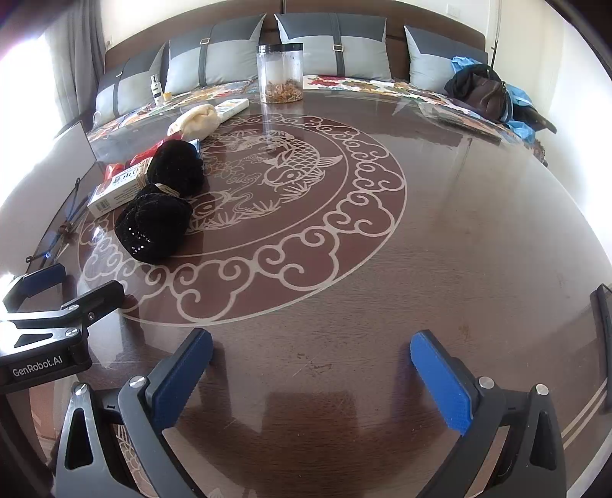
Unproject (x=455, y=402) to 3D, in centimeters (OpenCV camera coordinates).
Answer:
(5.2, 4.9, 6.1)

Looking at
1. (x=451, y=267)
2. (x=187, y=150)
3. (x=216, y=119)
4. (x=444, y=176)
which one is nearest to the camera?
(x=451, y=267)

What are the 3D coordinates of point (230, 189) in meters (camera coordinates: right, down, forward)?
(-0.069, -0.064, 0.190)

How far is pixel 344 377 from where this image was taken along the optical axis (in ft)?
0.340

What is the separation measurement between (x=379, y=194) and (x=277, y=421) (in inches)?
6.95

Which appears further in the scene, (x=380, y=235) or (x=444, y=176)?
(x=444, y=176)

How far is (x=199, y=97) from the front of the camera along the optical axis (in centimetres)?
71.5

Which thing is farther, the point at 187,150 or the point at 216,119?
the point at 216,119

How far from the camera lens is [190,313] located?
0.402 feet

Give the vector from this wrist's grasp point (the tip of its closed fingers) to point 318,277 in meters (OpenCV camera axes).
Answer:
(0.004, -0.028, 0.008)

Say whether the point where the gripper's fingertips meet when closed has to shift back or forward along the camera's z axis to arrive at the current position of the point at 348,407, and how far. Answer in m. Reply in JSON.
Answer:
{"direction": "back", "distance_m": 0.034}

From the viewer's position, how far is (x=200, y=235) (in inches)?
6.20

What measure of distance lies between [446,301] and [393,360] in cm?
5.3

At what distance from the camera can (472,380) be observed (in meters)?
0.062

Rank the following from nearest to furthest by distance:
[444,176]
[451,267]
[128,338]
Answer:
[128,338] → [451,267] → [444,176]

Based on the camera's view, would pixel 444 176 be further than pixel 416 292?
Yes

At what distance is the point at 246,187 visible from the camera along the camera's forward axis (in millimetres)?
190

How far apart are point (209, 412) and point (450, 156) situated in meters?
0.347

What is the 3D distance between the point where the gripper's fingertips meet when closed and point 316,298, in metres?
0.017

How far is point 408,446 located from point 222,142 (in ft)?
1.093

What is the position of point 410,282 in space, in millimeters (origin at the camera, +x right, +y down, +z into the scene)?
(61, 12, 135)

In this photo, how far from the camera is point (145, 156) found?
201 mm

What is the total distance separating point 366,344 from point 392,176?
15.9 centimetres

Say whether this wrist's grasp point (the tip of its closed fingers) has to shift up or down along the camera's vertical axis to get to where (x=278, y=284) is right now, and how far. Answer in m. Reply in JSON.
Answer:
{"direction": "up", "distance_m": 0.024}

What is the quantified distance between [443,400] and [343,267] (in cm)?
9.4

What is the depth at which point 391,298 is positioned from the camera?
0.423 feet

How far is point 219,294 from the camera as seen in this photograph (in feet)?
0.427
